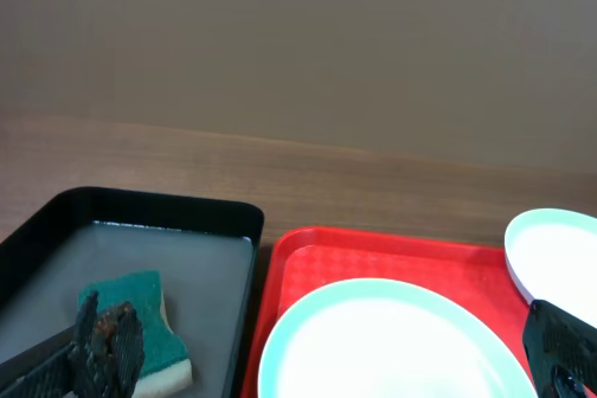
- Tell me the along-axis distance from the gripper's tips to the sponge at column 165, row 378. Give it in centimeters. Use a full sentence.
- The axial distance from the jaws to the sponge at column 165, row 378 is 7.9 cm.
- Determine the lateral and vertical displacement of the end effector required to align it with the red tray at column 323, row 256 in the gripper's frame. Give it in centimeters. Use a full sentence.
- To center the red tray at column 323, row 256 on the tool axis, the gripper moves 1.0 cm to the left and 15.3 cm down.
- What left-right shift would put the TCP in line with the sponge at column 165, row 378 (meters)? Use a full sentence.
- The side offset from the fingertips to the sponge at column 165, row 378 works out to 0.098 m to the left.
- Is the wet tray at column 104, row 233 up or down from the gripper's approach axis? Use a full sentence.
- In the end effector's frame, the vertical direction toward the wet tray at column 104, row 233 is down.
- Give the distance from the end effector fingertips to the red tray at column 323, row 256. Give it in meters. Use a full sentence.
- The Euclidean distance from the gripper fingertips to the red tray at column 323, row 256 is 0.279 m.
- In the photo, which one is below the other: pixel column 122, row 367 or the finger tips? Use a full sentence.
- Pixel column 122, row 367 appears below the finger tips in the photo.
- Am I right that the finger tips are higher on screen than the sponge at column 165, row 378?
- Yes.
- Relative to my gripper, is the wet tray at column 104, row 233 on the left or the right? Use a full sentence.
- Relative to the end effector, the wet tray at column 104, row 233 falls on the left.
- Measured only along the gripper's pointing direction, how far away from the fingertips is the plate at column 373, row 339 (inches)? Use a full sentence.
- Counting only the direction the gripper points, the plate at column 373, row 339 is ahead of the jaw tips by 5.6 in.
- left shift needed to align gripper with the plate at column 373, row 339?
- No
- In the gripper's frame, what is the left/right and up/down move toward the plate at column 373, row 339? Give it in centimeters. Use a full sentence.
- In the tool frame, pointing the fingers straight at the plate at column 373, row 339 calls for a shift of 3.1 cm to the right and 16.3 cm down.
